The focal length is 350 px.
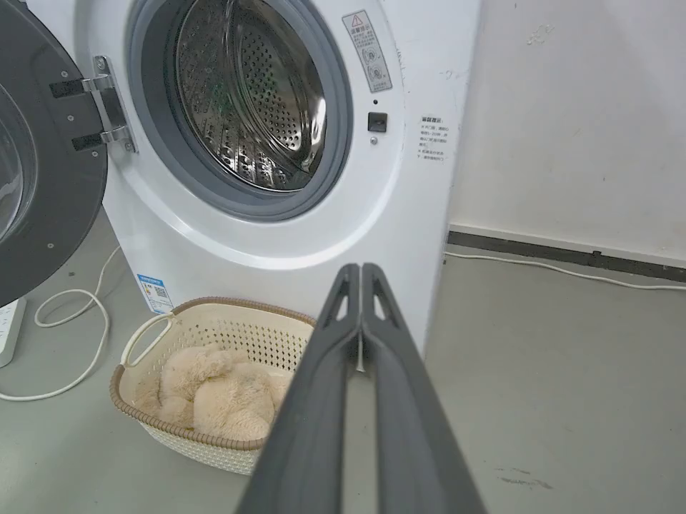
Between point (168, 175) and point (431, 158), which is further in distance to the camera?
point (168, 175)

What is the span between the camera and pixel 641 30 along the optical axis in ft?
2.09

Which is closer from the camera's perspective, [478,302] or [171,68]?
[171,68]

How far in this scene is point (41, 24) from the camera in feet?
1.38

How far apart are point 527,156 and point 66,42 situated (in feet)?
2.98

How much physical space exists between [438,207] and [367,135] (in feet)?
0.40

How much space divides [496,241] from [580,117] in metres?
0.36

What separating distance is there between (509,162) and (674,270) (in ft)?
1.69

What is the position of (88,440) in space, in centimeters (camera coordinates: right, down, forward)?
(-43.5, 31.3, 58.9)

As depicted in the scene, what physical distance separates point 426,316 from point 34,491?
66.2cm

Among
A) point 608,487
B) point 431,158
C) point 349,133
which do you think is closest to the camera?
point 431,158

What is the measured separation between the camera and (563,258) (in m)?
0.93

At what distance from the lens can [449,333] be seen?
2.542 feet

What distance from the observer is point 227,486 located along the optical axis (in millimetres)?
529

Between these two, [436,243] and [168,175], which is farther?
[168,175]

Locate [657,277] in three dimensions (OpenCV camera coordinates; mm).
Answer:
(823, 54, 872)

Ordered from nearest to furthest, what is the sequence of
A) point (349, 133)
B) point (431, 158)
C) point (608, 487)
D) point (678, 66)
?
point (431, 158) → point (349, 133) → point (608, 487) → point (678, 66)

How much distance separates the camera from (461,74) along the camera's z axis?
33.2cm

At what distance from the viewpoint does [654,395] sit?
24.57 inches

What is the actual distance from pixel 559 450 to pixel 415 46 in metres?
0.64

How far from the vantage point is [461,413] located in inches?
24.39

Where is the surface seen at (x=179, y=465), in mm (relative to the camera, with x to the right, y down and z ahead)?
(-262, 332, 555)

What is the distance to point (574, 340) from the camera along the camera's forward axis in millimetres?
740
